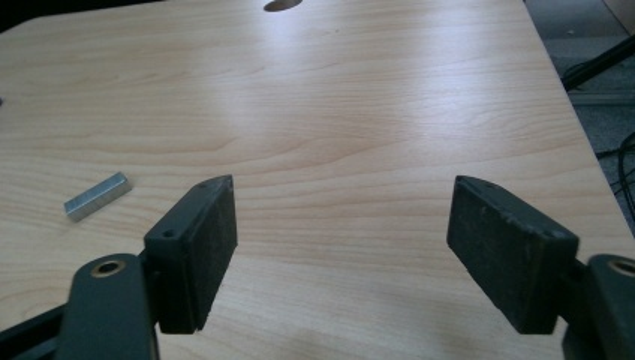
Prompt: What's the camera depth reading for the spot at pixel [102, 51]? (Unit: cm)
Response: 41.0

Prompt: Camera-to-spot at pixel [289, 171] range? (Unit: cm)
Response: 18.7

Prompt: depth of the spot at pixel [590, 98]
(Unit: cm)
Response: 100.2

Prompt: What's the distance from my viewpoint to the spot at pixel [586, 287]? (Unit: cm)
Response: 6.0

Prompt: Along the viewing direction, how far away is the spot at pixel [354, 158]? (Unit: cm)
Response: 18.5

Prompt: closest to cam between the spot at pixel [153, 282] and the spot at pixel [330, 221]?
Response: spot at pixel [153, 282]

